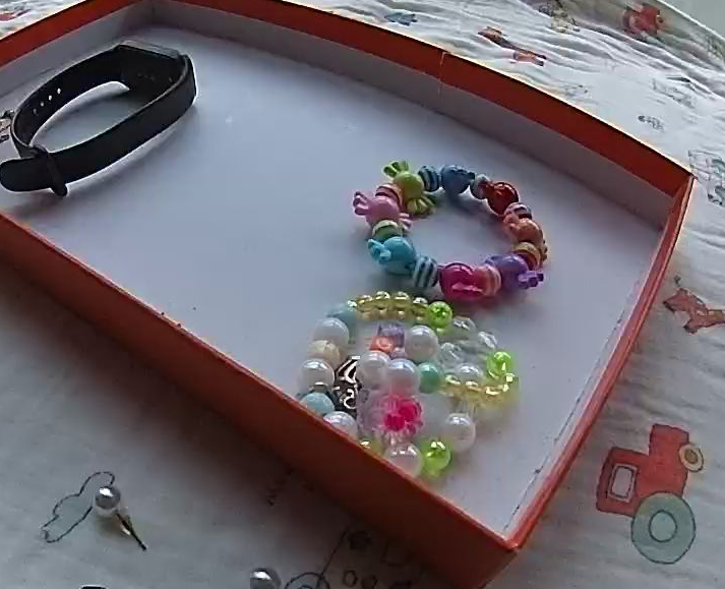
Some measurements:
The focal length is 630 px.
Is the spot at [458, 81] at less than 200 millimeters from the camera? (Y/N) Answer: N.
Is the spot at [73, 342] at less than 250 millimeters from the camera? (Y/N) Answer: Y.
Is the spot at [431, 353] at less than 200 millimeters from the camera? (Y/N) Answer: Y.
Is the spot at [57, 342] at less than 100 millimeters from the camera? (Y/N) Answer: N.
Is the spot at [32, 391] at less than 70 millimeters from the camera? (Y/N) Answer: N.
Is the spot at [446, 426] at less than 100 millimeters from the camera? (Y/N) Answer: N.
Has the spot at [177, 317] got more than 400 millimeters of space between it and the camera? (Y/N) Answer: N.
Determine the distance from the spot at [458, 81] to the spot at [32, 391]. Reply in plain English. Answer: Going straight from the spot at [458, 81] to the spot at [32, 391] covers 216 millimeters.
